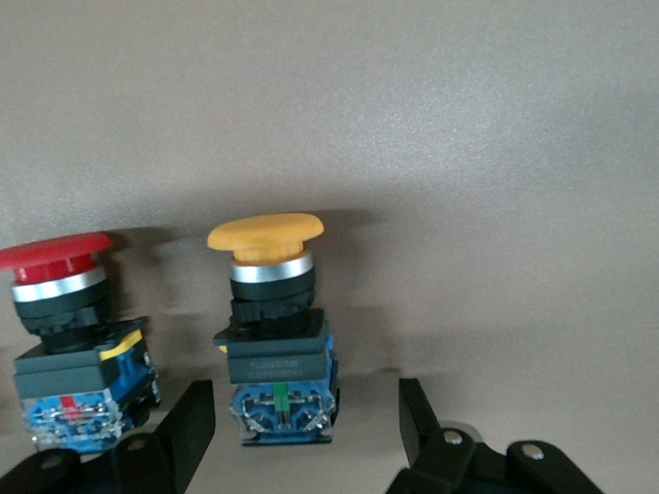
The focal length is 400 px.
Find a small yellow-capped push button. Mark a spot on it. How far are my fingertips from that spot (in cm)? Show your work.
Where the fingertips would meet: pixel (305, 393), depth: about 16.4 cm
Small yellow-capped push button: pixel (262, 241), depth: about 13.0 cm
Forward = object depth - fingertip depth = 13.0 - 16.4 = -3.4 cm
Right of the fingertips: about -1.2 cm
Down from the fingertips: about -6.2 cm
Total distance = sqrt(forward^2 + right^2 + down^2) = sqrt((-3.4)^2 + (-1.2)^2 + (-6.2)^2) = 7.2 cm
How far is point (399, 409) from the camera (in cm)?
15.6
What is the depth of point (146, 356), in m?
0.16
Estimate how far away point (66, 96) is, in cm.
15.1
